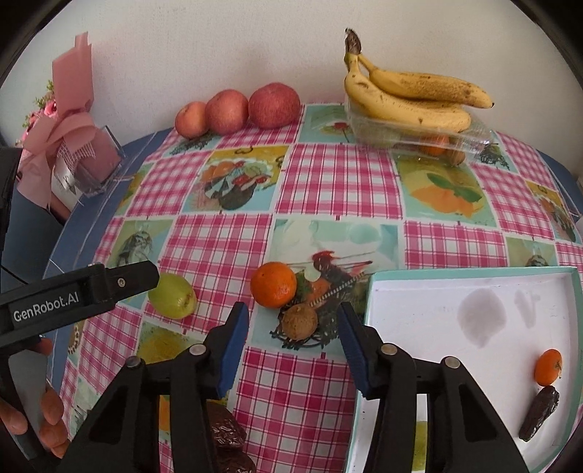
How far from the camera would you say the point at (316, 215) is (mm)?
207 millimetres.

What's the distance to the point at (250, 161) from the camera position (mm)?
267 millimetres.

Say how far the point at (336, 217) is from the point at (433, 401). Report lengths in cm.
17.1 centimetres.

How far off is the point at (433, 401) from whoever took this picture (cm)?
5.5 centimetres.

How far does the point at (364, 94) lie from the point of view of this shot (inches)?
7.2 inches.

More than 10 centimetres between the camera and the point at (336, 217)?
Yes.

